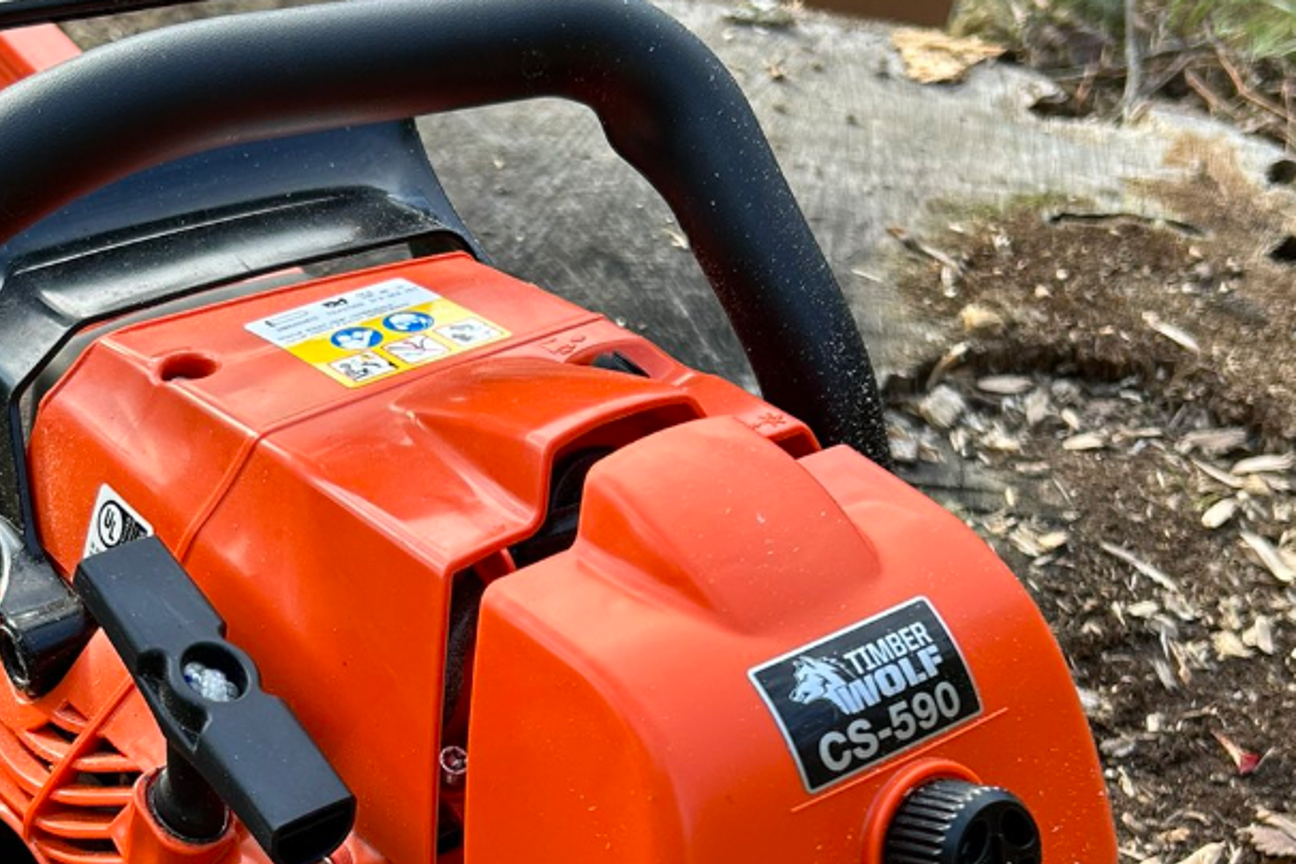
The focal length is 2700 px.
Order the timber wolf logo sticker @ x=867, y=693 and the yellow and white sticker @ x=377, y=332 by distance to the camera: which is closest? That's the timber wolf logo sticker.
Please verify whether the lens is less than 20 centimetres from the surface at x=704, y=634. No.
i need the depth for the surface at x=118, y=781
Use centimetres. Around 70.6 centimetres.
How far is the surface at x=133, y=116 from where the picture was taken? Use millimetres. It's 654 millimetres away.
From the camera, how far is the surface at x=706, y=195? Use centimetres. Depth: 73.9 centimetres.
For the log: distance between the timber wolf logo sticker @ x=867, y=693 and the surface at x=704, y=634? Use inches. They're about 1.5 inches apart.
